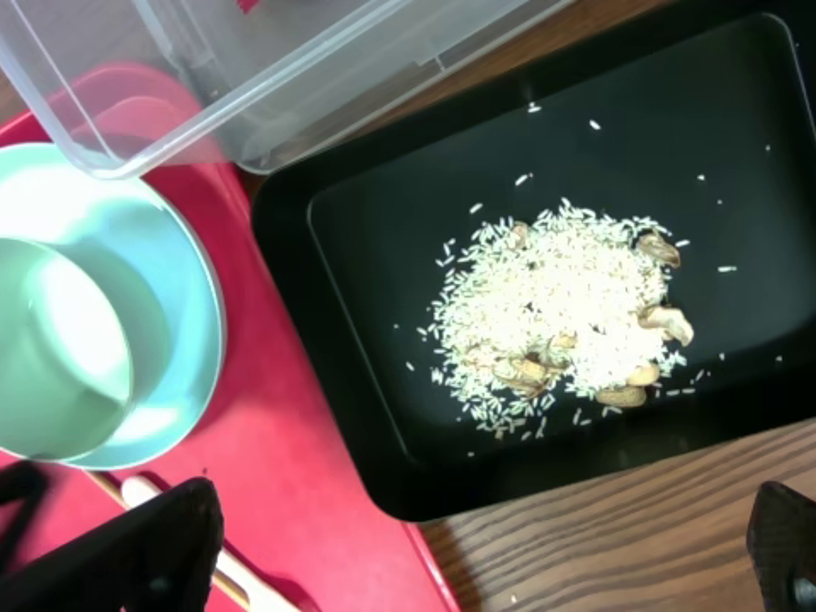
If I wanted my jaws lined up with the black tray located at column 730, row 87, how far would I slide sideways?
Roughly 11.2 cm right for the black tray located at column 730, row 87.

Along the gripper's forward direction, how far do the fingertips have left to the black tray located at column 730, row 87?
Approximately 20.0 cm.

